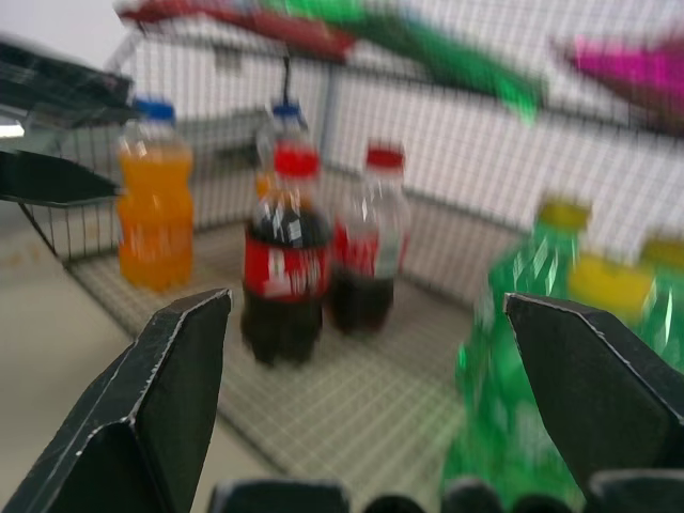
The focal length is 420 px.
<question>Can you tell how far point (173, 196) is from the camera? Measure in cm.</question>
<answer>I'd estimate 34.2 centimetres.</answer>
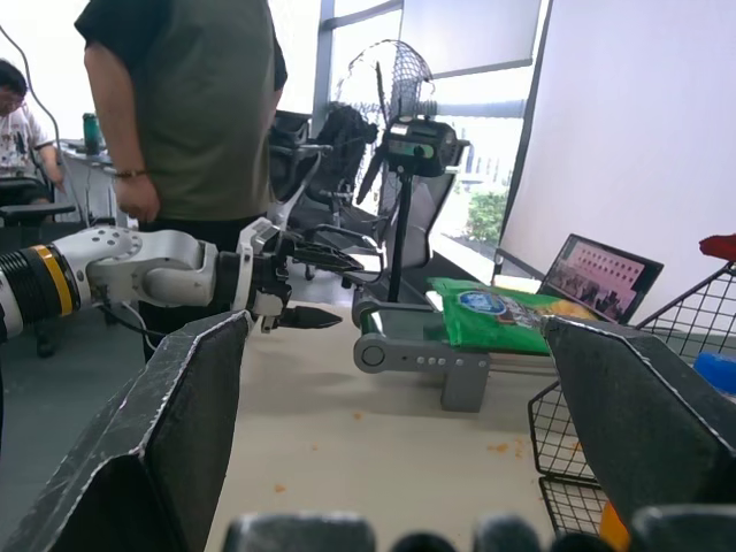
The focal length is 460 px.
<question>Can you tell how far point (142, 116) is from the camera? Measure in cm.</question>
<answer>I'd estimate 89.3 centimetres.</answer>
